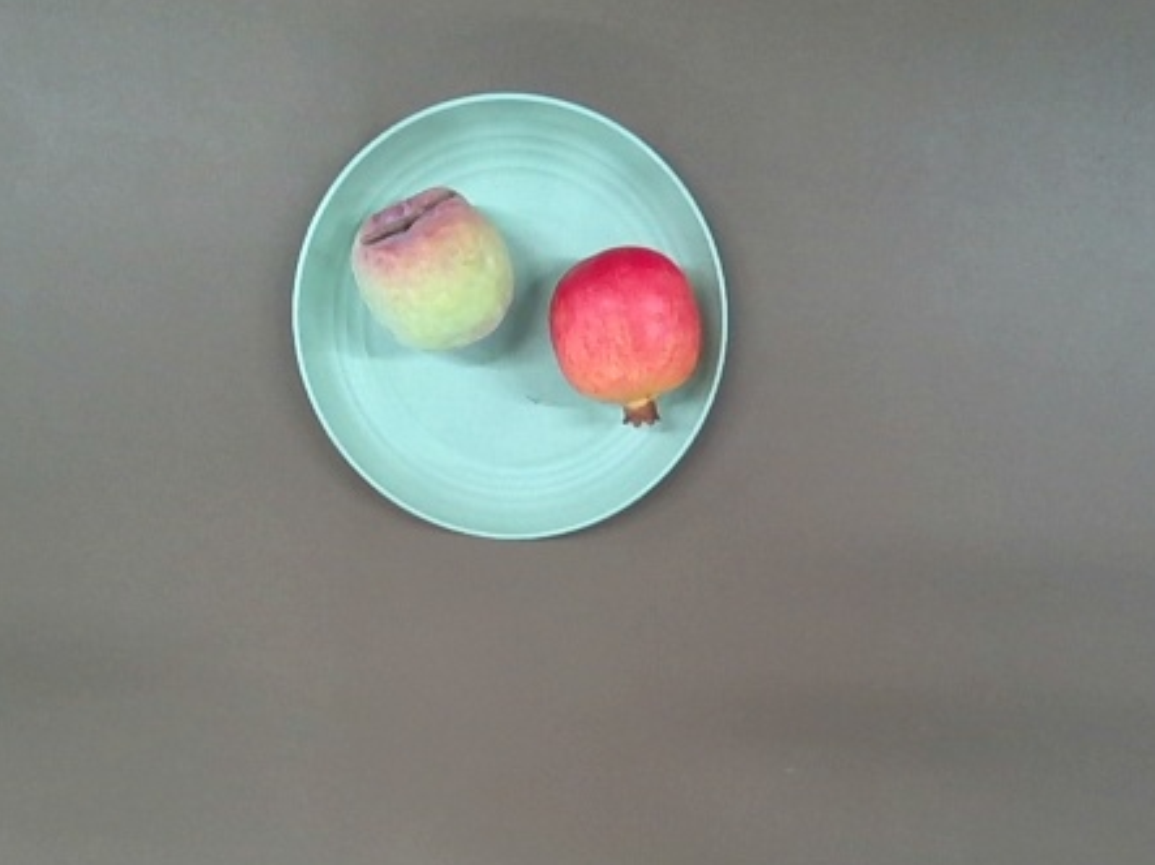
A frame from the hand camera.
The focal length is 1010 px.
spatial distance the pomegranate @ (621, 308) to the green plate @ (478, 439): 12 centimeters
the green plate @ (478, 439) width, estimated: 23 centimeters
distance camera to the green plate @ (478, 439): 56 centimeters
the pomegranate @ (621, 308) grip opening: 8 centimeters
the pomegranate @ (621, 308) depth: 47 centimeters
